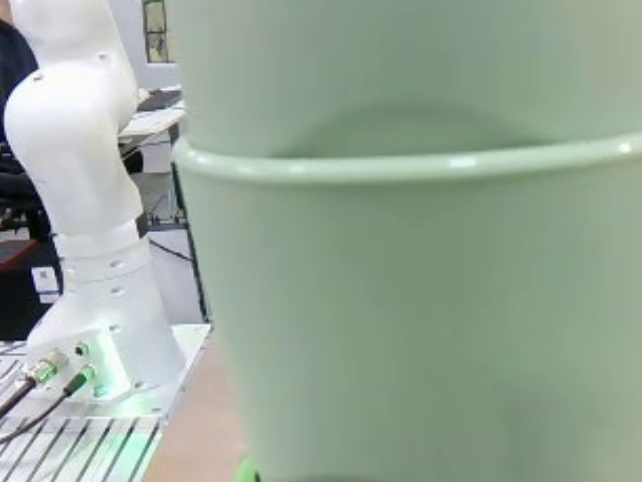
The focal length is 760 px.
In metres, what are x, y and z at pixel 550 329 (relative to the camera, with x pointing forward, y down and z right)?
(0.071, 0.009, 0.022)

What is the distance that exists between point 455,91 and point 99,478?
77.1 cm

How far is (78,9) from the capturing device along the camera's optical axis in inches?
29.88

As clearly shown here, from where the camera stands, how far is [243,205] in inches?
3.00

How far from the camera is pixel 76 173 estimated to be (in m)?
0.801

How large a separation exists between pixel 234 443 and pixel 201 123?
491 millimetres

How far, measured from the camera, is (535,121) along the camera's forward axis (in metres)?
0.065

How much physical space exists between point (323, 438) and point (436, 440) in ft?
0.045

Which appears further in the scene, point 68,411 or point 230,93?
point 68,411

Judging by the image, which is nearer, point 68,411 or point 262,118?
point 262,118

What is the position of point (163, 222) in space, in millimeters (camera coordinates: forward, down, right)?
(2672, -68, -569)

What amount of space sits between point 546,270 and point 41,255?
2.644 meters

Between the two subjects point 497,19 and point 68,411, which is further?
point 68,411

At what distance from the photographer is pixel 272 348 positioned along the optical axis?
0.082 m

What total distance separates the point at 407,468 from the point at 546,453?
15 mm

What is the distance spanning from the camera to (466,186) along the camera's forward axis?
2.58 inches

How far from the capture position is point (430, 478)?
80 millimetres

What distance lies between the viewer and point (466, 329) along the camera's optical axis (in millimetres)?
71

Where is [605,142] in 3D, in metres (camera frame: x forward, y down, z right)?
(0.067, -0.009, 0.026)

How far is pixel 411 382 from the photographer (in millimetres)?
75

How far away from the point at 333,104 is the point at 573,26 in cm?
2.3
